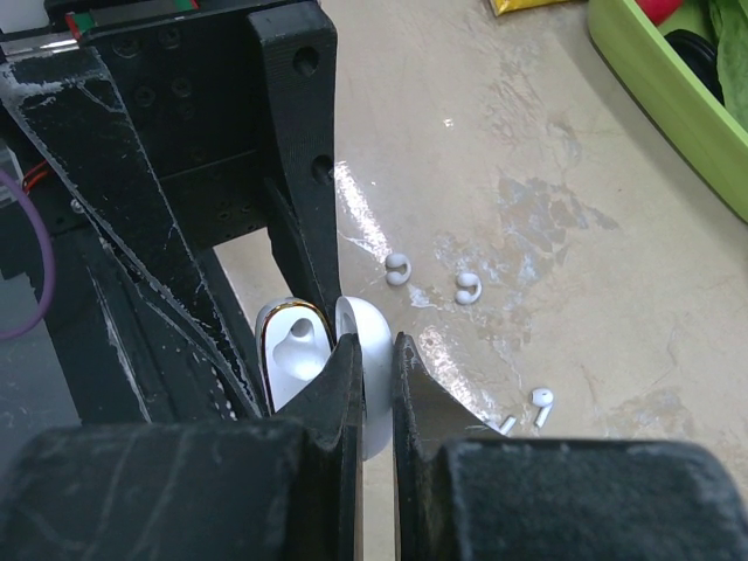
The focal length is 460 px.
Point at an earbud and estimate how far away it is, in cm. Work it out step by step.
Location: (541, 396)
Edges: (542, 388), (542, 426)
Span in pixels = 426 - 388 = 38 px
Actual span: about 3.1 cm
Depth = focal length * actual span / span in pixels = 460 * 3.1 / 38 = 37.5 cm
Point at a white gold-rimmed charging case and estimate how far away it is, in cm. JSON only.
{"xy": [292, 332], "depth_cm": 15.0}
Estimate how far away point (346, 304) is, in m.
0.15
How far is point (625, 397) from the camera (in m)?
0.39
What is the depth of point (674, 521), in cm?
3.0
